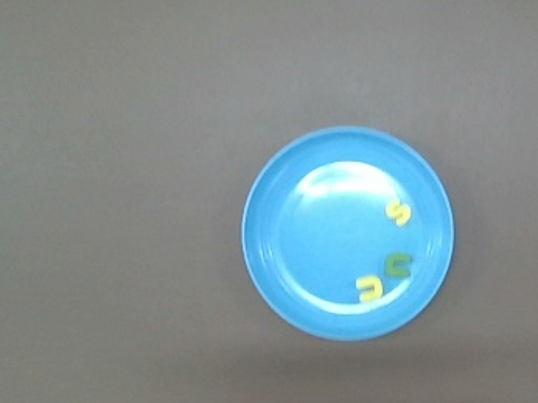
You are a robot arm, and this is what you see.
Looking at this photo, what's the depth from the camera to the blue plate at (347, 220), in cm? About 57.7 centimetres.
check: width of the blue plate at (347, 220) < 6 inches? No.
